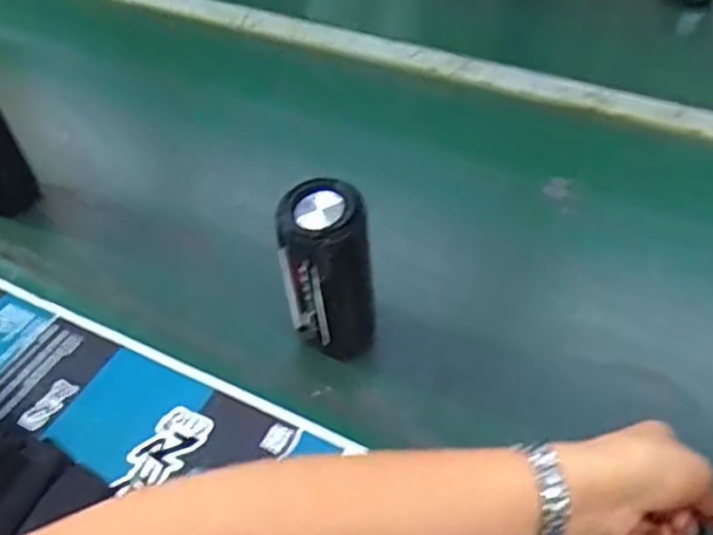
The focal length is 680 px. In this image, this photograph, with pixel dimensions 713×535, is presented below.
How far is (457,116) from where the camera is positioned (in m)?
0.760

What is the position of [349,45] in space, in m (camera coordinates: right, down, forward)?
(-0.009, -0.283, 0.871)

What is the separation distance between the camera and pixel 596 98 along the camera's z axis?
2.567ft

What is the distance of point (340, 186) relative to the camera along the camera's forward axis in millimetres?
473

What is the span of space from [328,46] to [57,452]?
59.8 cm

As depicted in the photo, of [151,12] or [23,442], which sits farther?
[151,12]

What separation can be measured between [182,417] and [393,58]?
1.750ft

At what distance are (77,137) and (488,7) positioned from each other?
35.71 inches

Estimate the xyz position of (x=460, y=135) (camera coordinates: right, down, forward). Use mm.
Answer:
(112, -142, 742)

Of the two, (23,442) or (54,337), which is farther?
(54,337)

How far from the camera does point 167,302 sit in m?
0.615

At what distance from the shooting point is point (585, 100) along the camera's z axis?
77.8cm

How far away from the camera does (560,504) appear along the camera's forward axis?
34.8 cm

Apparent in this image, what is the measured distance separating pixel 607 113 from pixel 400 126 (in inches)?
8.95

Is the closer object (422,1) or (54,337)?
(54,337)

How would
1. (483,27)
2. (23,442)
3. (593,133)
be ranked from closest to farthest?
1. (23,442)
2. (593,133)
3. (483,27)

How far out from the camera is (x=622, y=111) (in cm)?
75.7

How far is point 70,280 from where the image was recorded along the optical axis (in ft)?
2.011

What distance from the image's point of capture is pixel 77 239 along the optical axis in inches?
26.45

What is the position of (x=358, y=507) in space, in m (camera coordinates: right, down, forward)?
(0.001, 0.104, 0.296)

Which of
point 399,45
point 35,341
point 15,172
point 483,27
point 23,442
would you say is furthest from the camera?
point 483,27

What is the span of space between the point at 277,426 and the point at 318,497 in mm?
203

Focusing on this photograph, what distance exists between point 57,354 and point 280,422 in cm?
19.4
